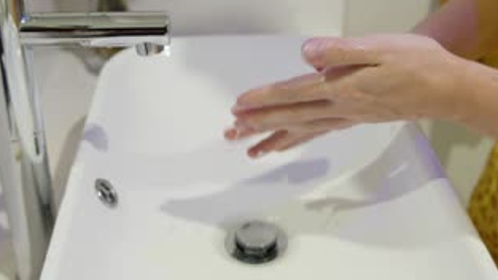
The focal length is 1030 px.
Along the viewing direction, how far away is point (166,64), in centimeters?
122.2 centimeters

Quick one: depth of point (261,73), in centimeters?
123.5 centimeters

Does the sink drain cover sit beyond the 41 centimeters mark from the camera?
yes

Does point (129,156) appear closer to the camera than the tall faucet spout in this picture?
no

